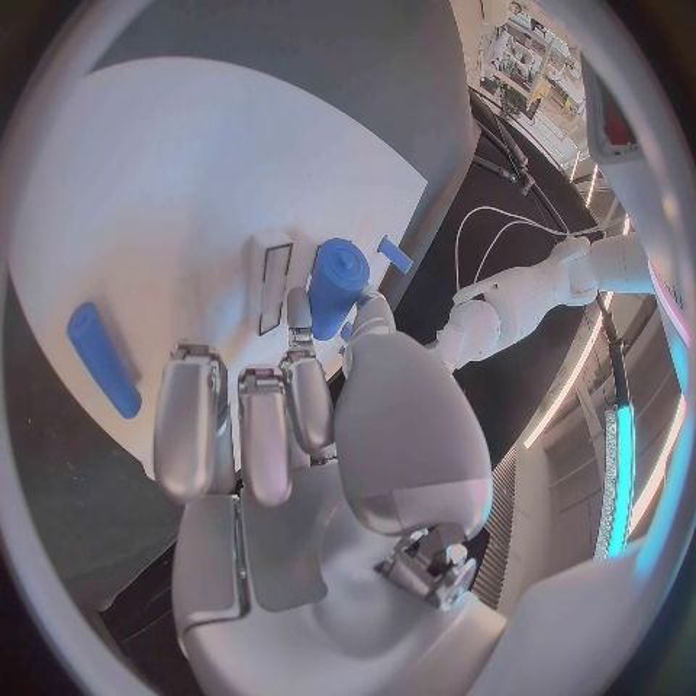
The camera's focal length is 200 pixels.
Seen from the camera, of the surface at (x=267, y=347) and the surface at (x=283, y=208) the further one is the surface at (x=267, y=347).
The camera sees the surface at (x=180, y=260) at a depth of 6.6 centimetres.
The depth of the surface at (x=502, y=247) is 52.4 centimetres.
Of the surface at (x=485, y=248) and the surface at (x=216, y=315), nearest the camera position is the surface at (x=216, y=315).
